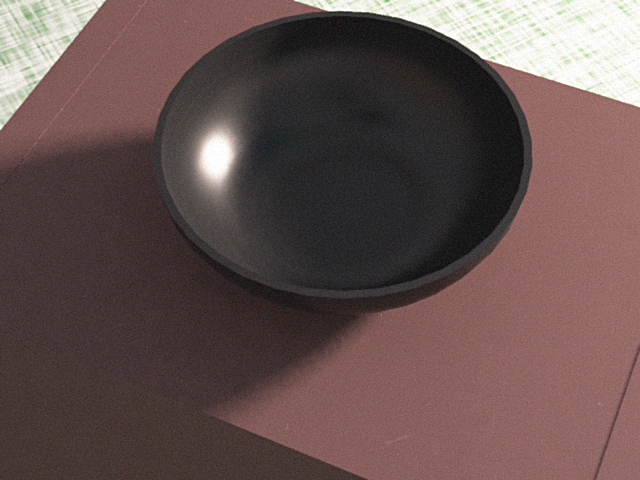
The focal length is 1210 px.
Give the range difference of point 612,93 relative to the bowl near 342,161.
A) 369 mm
B) 619 mm
B
How much extra distance from the camera does point 199,26 have compared with point 166,439?
A) 83 mm
B) 41 mm
C) 29 mm
D) 58 mm
A
quick q: point 539,64 under 1500 mm from the cam?
A) No
B) Yes
B
Need depth of point 467,471 from the camera.
A) 289 mm
B) 204 mm
C) 410 mm
D) 580 mm
C
Please give distance of point 199,26 from point 402,52.
A) 104 mm
B) 207 mm
A
In the actual world, point 166,439 is how far from the bowl near 342,161?
A) 281 mm
B) 129 mm
C) 1330 mm
D) 612 mm
B
Are the camera and point 444,264 separated by more than 270 mm?
A) Yes
B) No
A
Where along the depth axis is point 402,52, counting from the camera?
A) 486 mm
B) 228 mm
C) 1035 mm
D) 2205 mm
A
